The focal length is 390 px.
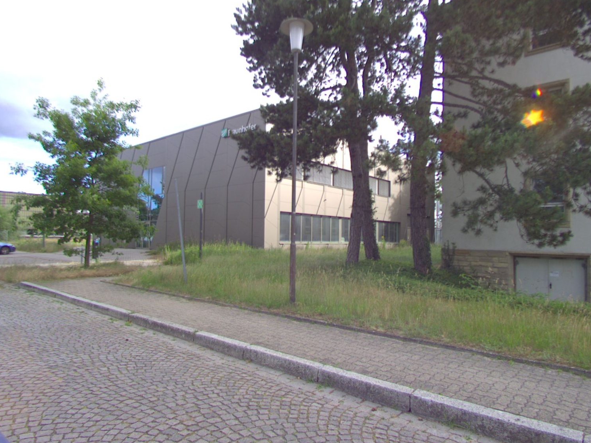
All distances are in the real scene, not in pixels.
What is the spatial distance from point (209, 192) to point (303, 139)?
65.3 feet

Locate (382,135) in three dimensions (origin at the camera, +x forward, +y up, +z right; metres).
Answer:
(9.09, 1.92, 2.00)

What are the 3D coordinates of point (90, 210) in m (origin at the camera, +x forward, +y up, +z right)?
(13.55, 0.38, -7.15)

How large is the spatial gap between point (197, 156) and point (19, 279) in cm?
1997

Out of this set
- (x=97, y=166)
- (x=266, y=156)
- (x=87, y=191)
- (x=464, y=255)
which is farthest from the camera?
(x=464, y=255)

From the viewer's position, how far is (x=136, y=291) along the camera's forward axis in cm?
1025

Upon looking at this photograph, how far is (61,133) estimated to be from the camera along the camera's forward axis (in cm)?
1498

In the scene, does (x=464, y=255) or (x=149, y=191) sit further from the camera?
(x=464, y=255)

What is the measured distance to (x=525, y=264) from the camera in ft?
54.5

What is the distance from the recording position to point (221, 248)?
22.8 metres

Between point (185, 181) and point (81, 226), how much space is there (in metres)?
16.5

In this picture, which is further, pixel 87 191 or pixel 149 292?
pixel 87 191

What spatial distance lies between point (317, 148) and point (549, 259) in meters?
11.4

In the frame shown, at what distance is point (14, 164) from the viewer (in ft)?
45.6

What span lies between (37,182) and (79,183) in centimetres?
142

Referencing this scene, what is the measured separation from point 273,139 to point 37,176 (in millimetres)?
9131

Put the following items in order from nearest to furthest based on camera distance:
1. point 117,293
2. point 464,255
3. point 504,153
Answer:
point 504,153 → point 117,293 → point 464,255

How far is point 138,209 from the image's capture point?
52.3ft

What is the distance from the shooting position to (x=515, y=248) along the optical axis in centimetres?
1654

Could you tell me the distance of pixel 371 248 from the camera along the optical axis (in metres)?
17.6

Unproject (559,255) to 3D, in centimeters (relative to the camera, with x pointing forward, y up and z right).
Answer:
(1561, -129, 1036)

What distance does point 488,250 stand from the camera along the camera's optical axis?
56.5 ft

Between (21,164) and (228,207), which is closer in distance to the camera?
(21,164)
